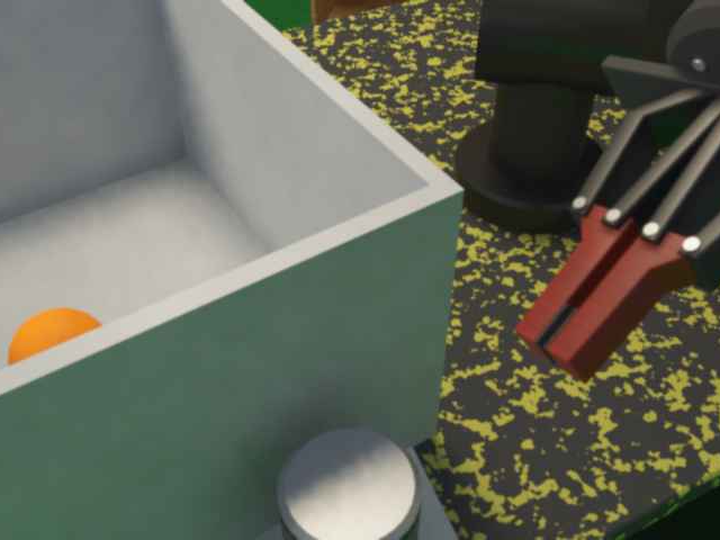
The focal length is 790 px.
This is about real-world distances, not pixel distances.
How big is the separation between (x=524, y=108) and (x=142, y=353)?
41.8cm

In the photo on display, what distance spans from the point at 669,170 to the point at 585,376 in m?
0.074

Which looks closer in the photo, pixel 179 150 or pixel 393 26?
pixel 179 150

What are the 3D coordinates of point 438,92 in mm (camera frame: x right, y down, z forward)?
(86, -195, 863)

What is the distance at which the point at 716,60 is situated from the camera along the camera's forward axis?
0.860 ft

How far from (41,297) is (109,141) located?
161mm

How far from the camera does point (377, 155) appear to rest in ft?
1.431

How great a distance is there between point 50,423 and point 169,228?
1.257 feet

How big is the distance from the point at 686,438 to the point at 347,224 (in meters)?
0.323

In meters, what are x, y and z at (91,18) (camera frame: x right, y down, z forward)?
(-0.216, -0.203, 0.641)

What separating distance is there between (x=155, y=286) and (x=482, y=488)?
310mm

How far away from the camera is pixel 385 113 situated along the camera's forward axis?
0.835 m

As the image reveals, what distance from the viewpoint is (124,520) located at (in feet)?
1.330

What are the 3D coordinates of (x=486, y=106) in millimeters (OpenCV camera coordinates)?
(136, -176, 844)

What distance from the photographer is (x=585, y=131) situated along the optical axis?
67.7 cm

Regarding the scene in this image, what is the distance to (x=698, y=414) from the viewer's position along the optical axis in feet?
1.844

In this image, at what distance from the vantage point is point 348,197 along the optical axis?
492mm

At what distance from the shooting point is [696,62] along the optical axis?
0.268 m

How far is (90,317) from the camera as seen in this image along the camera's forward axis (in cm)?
55.4

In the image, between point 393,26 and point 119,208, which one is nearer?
point 119,208
